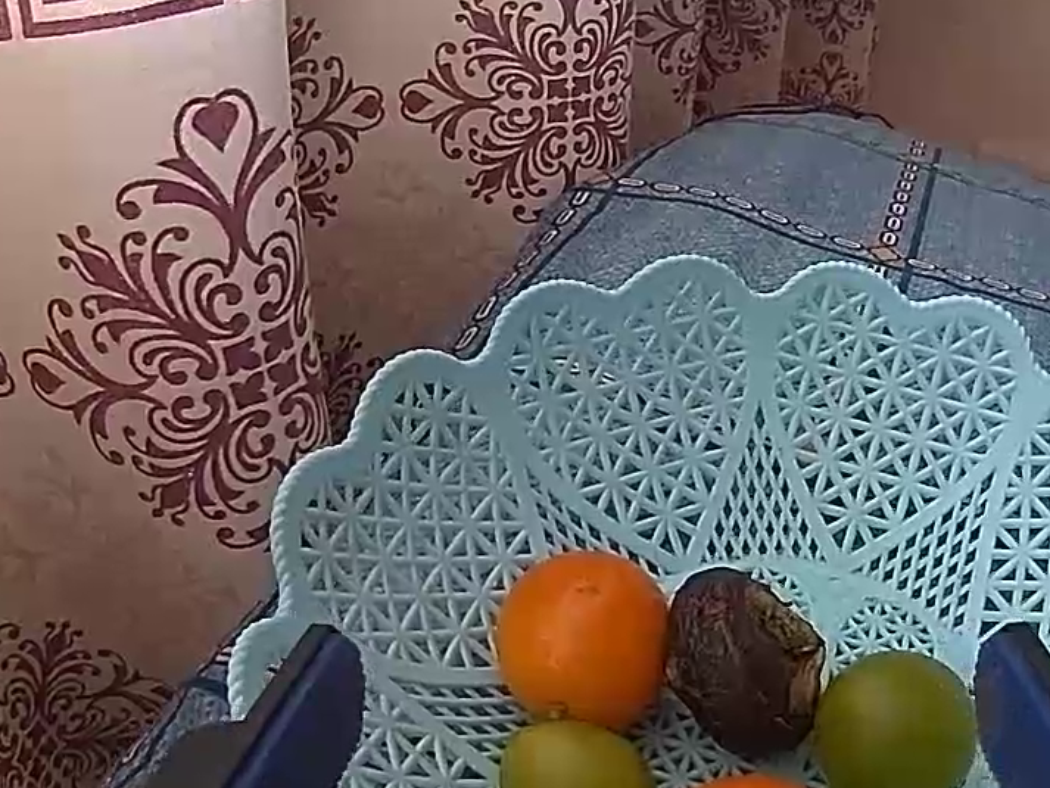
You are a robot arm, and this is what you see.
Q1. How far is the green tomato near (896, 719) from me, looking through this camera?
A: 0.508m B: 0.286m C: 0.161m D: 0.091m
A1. C

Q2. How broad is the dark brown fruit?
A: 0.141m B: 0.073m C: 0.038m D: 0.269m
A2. C

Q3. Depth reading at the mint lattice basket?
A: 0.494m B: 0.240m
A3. B

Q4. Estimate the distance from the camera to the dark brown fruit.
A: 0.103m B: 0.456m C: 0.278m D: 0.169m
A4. D

